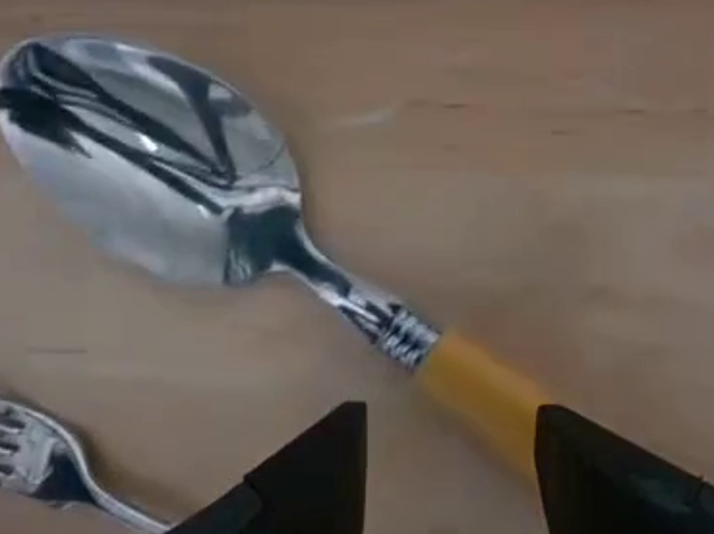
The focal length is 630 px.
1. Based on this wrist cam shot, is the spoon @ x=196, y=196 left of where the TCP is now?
Yes.
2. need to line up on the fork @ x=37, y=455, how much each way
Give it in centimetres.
9.4 centimeters left, then 2.2 centimeters down.
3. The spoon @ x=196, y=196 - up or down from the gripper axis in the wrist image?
Up.
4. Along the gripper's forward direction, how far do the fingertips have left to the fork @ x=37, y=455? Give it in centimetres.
2.9 centimeters.
